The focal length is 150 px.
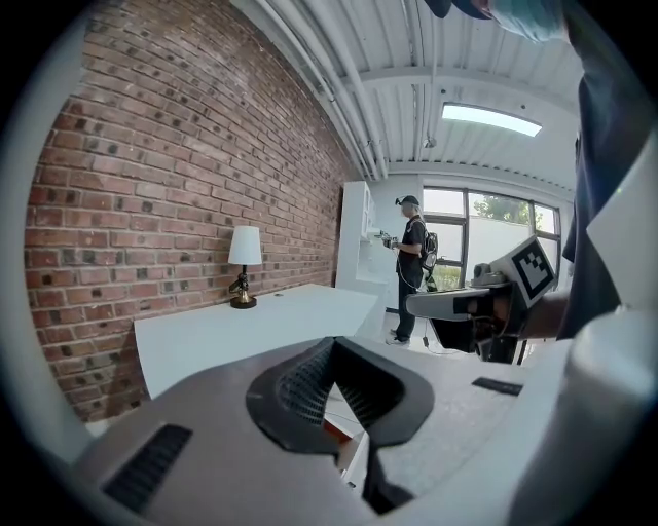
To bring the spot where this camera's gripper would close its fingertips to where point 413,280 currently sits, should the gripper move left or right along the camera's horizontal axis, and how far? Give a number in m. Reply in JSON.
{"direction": "right", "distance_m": 0.893}

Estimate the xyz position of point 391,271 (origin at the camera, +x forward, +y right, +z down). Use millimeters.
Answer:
(2991, 1197, 240)

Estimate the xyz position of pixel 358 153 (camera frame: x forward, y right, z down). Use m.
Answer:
(2.137, 0.420, -1.668)

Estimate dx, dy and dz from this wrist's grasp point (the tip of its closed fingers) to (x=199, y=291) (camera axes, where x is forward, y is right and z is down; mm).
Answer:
(464, -604, 90)

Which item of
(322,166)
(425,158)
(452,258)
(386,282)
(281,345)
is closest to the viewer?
(281,345)

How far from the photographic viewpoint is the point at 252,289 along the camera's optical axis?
0.86 metres

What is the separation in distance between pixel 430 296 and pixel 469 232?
372.6 cm

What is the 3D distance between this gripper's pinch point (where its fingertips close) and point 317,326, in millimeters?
562

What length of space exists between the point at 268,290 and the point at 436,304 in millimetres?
1003

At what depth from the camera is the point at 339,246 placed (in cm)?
190.7

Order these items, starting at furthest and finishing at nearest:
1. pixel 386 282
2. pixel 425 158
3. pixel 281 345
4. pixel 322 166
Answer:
1. pixel 425 158
2. pixel 386 282
3. pixel 322 166
4. pixel 281 345

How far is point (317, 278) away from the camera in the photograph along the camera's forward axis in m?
1.62

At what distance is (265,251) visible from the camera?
3.067 feet

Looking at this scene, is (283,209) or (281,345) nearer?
(281,345)

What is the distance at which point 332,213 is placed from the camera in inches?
71.14

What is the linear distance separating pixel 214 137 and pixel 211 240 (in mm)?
500

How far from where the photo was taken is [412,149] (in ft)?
7.62

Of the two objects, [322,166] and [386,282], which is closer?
[322,166]

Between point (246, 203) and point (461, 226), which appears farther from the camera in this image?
point (461, 226)

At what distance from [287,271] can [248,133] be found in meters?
0.95

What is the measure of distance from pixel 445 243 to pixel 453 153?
1.81 meters

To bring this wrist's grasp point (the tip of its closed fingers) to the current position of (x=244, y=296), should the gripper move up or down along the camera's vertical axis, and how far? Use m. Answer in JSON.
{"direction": "down", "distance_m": 0.129}

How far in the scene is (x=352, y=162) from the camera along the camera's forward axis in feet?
7.65

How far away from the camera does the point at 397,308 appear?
9.694 ft

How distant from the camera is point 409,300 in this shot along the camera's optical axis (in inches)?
7.35

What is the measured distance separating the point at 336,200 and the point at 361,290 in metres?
1.15

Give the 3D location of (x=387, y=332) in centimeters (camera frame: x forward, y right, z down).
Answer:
(209.8, 82.1, 107.5)
